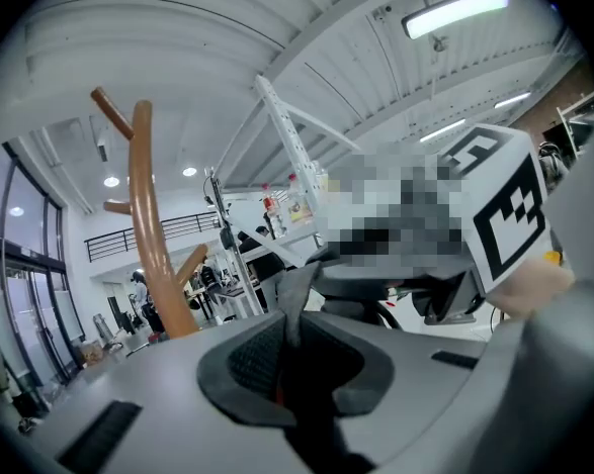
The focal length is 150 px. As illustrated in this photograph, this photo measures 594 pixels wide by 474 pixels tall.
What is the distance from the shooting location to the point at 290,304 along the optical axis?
0.105m

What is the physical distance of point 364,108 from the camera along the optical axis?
194.0cm

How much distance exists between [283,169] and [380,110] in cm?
265.4

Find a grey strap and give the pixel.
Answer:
(295,292)

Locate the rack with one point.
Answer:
(156, 230)

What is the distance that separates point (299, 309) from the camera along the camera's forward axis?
101 mm

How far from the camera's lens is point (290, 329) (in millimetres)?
96

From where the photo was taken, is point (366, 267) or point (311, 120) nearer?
point (366, 267)

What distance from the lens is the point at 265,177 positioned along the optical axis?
91.8cm

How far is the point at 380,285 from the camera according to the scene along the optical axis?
9.9 centimetres

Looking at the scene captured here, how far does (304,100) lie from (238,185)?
61.37 inches

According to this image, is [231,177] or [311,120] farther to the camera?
[231,177]

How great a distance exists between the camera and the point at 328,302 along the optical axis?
5.81 inches

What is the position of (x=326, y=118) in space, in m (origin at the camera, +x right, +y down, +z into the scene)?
(0.466, -1.824, 1.996)

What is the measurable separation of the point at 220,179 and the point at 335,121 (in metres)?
2.322

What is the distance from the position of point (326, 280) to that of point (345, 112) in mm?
2808

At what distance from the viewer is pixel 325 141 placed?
72.7cm

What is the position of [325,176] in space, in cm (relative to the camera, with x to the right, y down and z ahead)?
(9.0, -19.1, 45.9)

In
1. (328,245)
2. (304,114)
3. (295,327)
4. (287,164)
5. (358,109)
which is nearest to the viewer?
(295,327)
